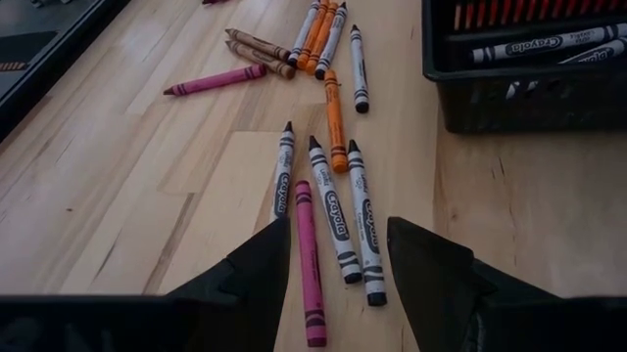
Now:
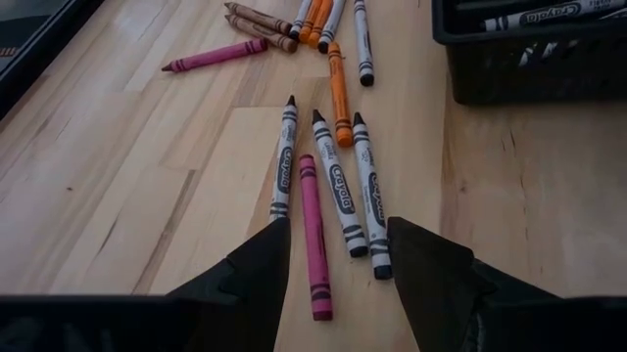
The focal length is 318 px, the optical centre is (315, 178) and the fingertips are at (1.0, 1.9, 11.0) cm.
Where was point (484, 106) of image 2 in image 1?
[473, 134]
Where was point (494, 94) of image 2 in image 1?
[482, 125]
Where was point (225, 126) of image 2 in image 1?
[225, 150]
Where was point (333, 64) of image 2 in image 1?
[329, 91]
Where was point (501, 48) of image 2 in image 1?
[487, 84]
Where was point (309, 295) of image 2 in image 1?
[304, 321]
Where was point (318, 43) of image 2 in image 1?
[316, 70]
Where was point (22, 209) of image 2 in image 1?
[21, 229]
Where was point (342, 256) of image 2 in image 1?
[336, 282]
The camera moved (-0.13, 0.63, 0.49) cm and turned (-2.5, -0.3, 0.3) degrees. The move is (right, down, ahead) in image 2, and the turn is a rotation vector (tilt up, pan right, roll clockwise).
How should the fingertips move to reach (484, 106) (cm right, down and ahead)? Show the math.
In image 1: (473, 134)
Lens distortion: small
Without the rotation = (473, 134) rotated by (2.5, 0.3, -0.3) degrees = (476, 119)
Shift in y = 119 − 106 = 13 px
Pixels from centre = 119 − 178 = -59 px
Depth = (focal length × move down − pixels from centre × move ahead) / shift = (318 × 0.63 − (-59) × 0.49) / 13 = (200.34 − (-28.91)) / 13 = 229.25 / 13 = 17.6 cm
Right of the camera = (x − centre x) × depth / focal length = (484 − 315) × 17.6 / 318 = 9.4 cm
Down from the camera = (y − centre y) × depth / focal length = (106 − 178) × 17.6 / 318 = -4.0 cm
From the fingertips = (right, down, depth) − fingertips = (9.4, -4.0, 17.6) − (1.0, 1.9, 11.0) = (8.4, -5.9, 6.6) cm
Between the fingers? no
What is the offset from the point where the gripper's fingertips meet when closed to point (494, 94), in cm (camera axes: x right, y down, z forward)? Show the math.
In image 1: (482, 125)
Lens distortion: small
Without the rotation = (482, 125) rotated by (2.5, 0.3, -0.3) degrees = (485, 110)
Shift in y = 110 − 94 = 16 px
Pixels from centre = 110 − 178 = -68 px
Depth = (focal length × move down − pixels from centre × move ahead) / shift = (318 × 0.63 − (-68) × 0.49) / 16 = (200.34 − (-33.32)) / 16 = 233.66 / 16 = 14.6 cm
Right of the camera = (x − centre x) × depth / focal length = (494 − 315) × 14.6 / 318 = 8.2 cm
Down from the camera = (y − centre y) × depth / focal length = (94 − 178) × 14.6 / 318 = -3.9 cm
From the fingertips = (right, down, depth) − fingertips = (8.2, -3.9, 14.6) − (1.0, 1.9, 11.0) = (7.2, -5.8, 3.6) cm
Between the fingers? no
